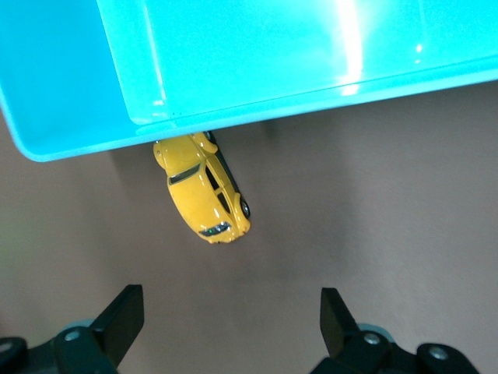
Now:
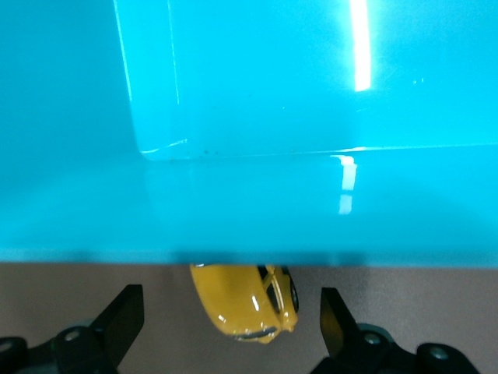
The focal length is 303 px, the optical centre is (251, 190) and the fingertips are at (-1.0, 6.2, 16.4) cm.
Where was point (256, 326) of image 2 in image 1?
[215, 223]
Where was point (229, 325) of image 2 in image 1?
[195, 224]
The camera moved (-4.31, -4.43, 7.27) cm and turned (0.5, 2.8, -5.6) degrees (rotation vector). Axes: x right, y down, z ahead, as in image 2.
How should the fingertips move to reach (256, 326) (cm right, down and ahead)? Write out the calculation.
Same point in image 1: (215, 223)
Lens distortion: small
Without the rotation = (215, 223) rotated by (-0.5, -2.8, 5.6) degrees = (197, 221)
Disparity in y = 221 - 326 = -105 px
Pixels from centre = 221 - 190 = 31 px
Depth = (focal length * move down - pixels from centre * move ahead) / disparity = (303 * (-4.43) - 31 * 7.27) / (-105) = (-1342.29 - 225.37) / (-105) = -1567.66 / (-105) = 14.9 cm
Right of the camera = (x - centre x) * depth / focal length = (256 - 251) * 14.9 / 303 = 0.2 cm
Down from the camera = (y - centre y) * depth / focal length = (326 - 190) * 14.9 / 303 = 6.7 cm
From the fingertips = (right, down, depth) - fingertips = (0.2, 6.7, 14.9) - (-1.0, 6.2, 16.4) = (1.2, 0.5, -1.5) cm
Between the fingers? yes
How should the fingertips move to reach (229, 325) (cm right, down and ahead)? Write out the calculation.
Same point in image 1: (195, 224)
Lens distortion: small
Without the rotation = (195, 224) rotated by (-0.5, -2.8, 5.6) degrees = (176, 221)
Disparity in y = 221 - 325 = -104 px
Pixels from centre = 221 - 190 = 31 px
Depth = (focal length * move down - pixels from centre * move ahead) / disparity = (303 * (-4.43) - 31 * 7.27) / (-104) = (-1342.29 - 225.37) / (-104) = -1567.66 / (-104) = 15.1 cm
Right of the camera = (x - centre x) * depth / focal length = (229 - 251) * 15.1 / 303 = -1.1 cm
Down from the camera = (y - centre y) * depth / focal length = (325 - 190) * 15.1 / 303 = 6.7 cm
From the fingertips = (right, down, depth) - fingertips = (-1.1, 6.7, 15.1) - (-1.0, 6.2, 16.4) = (-0.1, 0.5, -1.3) cm
Between the fingers? yes
